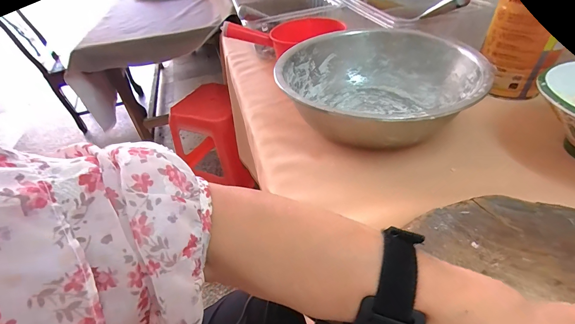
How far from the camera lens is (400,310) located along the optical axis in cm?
16.1

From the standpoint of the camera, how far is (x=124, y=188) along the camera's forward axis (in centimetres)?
14.4

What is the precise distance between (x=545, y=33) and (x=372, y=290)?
1.879 ft

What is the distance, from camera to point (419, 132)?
1.362ft

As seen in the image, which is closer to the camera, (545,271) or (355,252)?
(355,252)

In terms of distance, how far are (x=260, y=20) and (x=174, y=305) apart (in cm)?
68.5

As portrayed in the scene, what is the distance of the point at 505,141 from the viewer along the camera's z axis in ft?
1.549

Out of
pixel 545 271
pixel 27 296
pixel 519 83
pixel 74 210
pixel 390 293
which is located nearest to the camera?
pixel 27 296

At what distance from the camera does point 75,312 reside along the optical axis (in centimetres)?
11.3

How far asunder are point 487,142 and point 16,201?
1.861ft

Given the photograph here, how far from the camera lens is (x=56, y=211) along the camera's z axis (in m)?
0.126

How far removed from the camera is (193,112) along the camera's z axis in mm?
1109

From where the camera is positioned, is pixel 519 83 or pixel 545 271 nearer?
pixel 545 271

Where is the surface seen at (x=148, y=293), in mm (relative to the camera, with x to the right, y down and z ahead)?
(-74, 70, 152)

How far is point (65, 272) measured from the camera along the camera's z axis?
0.372 ft

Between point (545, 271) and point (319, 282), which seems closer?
point (319, 282)

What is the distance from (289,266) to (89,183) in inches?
4.46

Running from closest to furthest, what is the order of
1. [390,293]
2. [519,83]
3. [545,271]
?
[390,293], [545,271], [519,83]

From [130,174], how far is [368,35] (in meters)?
0.584

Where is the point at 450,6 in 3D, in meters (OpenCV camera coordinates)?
(0.304, -0.289, 0.532)

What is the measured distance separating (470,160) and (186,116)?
962 mm

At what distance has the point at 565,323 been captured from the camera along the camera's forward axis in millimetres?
160

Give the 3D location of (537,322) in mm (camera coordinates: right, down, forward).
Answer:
(139, 89, 159)
